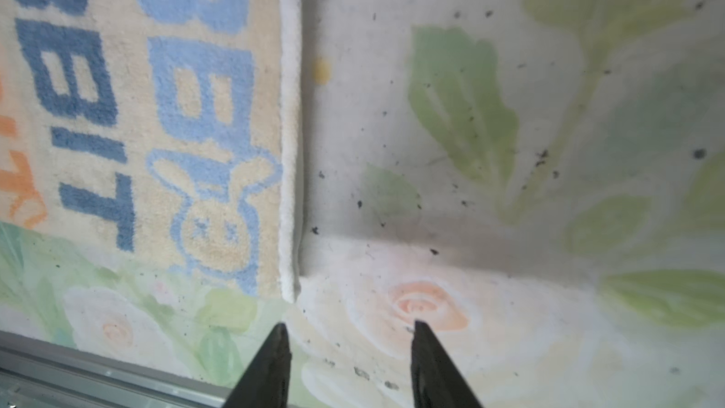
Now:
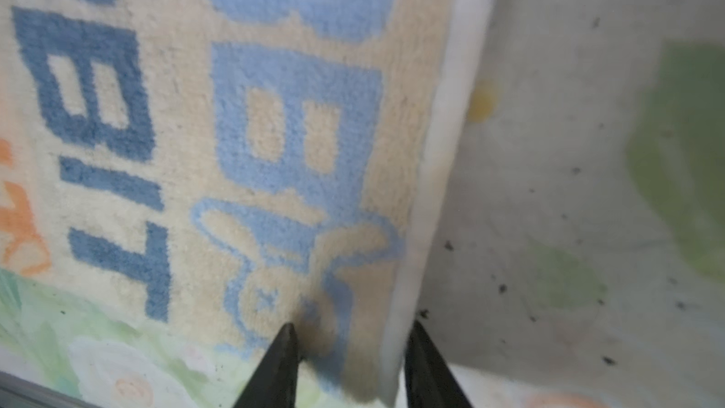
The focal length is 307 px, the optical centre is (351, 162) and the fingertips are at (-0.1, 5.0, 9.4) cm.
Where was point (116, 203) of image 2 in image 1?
[93, 160]
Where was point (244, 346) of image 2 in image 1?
[186, 266]
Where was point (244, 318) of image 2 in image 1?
[184, 244]
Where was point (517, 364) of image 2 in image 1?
[380, 263]
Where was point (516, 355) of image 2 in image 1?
[378, 256]
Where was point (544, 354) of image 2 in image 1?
[395, 252]
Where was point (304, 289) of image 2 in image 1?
[227, 215]
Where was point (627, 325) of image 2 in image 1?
[438, 222]
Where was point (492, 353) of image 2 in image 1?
[363, 257]
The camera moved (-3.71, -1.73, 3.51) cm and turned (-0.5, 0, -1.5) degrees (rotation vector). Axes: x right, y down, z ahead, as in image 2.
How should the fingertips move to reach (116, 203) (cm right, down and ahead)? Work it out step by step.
Same point in image 1: (93, 160)
Lens distortion: small
With the camera's turn undone = (93, 160) rotated by (0.5, 0, 1.5) degrees = (93, 151)
Parallax in y = 151 - 203 = -52 px
Pixels from centre = 151 - 162 = -11 px
Depth = (focal length * move down - pixels from centre * move ahead) / parallax = (307 * (-1.73) - (-11) * 3.51) / (-52) = (-531.11 - (-38.61)) / (-52) = -492.5 / (-52) = 9.5 cm
Right of the camera ~ -7.2 cm
Down from the camera ~ 1.1 cm
Offset = (right, down, depth) - fingertips = (-7.2, 1.1, 9.5) - (-0.1, 5.0, 9.4) = (-7.1, -3.9, 0.1) cm
Between the fingers? no
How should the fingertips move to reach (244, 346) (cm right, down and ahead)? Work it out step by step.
Same point in image 1: (186, 266)
Lens distortion: small
With the camera's turn undone = (186, 266) rotated by (0.5, 0, 1.5) degrees = (184, 259)
Parallax in y = 259 - 346 = -87 px
Pixels from centre = 259 - 162 = 97 px
Depth = (focal length * move down - pixels from centre * move ahead) / parallax = (307 * (-1.73) - 97 * 3.51) / (-87) = (-531.11 - 340.47) / (-87) = -871.58 / (-87) = 10.0 cm
Right of the camera ~ -3.5 cm
Down from the camera ~ 5.6 cm
Offset = (right, down, depth) - fingertips = (-3.5, 5.6, 10.0) - (-0.1, 5.0, 9.4) = (-3.4, 0.6, 0.6) cm
Between the fingers? maybe
